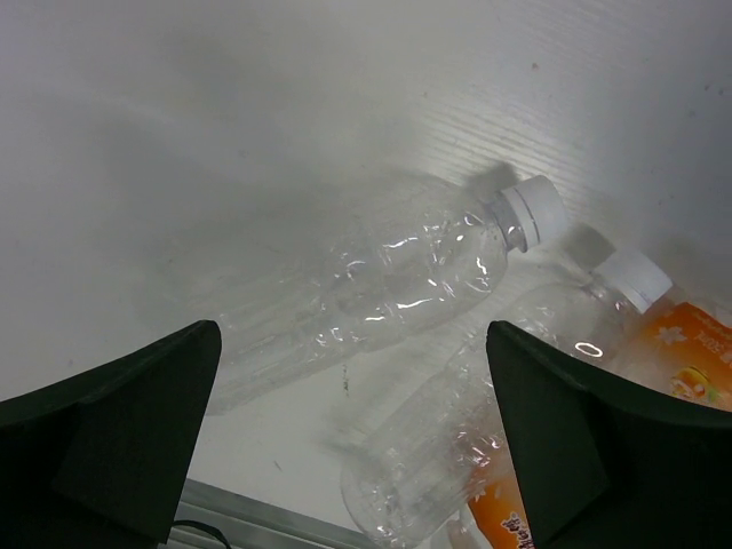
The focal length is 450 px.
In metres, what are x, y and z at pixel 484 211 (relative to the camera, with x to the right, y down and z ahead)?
(0.063, -0.038, 0.242)

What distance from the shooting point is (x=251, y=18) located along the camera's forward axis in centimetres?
21.5

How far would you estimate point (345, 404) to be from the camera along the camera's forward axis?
286 mm

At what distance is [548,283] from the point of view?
0.834 feet

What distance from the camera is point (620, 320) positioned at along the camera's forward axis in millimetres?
248

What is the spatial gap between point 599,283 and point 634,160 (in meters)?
0.068

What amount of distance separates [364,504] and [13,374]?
24.2 centimetres

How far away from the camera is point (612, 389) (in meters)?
0.086

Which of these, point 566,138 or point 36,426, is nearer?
point 36,426

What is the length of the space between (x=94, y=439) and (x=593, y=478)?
92mm

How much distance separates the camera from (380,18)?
0.702ft

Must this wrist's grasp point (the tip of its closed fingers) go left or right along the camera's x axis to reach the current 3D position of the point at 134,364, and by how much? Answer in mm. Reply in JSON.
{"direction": "left", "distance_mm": 49}

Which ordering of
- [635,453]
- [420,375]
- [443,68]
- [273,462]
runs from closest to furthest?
[635,453] < [443,68] < [420,375] < [273,462]

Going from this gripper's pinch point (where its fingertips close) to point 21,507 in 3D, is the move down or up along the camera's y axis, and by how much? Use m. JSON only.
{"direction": "down", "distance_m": 0.018}

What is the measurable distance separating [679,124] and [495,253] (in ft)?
0.368

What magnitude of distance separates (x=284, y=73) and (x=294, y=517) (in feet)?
0.955

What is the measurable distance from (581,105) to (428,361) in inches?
6.42

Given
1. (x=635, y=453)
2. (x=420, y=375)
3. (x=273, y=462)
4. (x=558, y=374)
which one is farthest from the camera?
(x=273, y=462)

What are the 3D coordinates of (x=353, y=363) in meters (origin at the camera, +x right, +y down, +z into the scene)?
(-0.009, 0.051, 0.275)

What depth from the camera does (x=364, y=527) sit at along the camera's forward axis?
0.254m

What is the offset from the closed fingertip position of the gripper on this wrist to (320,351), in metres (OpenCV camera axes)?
(-0.024, 0.027, 0.124)

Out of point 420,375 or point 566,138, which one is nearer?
point 566,138

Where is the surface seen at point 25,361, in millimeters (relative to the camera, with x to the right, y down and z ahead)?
(-221, 52, 284)

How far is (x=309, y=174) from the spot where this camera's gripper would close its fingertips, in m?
0.119

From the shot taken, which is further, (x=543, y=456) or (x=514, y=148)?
(x=514, y=148)

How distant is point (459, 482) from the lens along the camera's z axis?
10.28 inches

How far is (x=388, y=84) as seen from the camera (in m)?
0.223
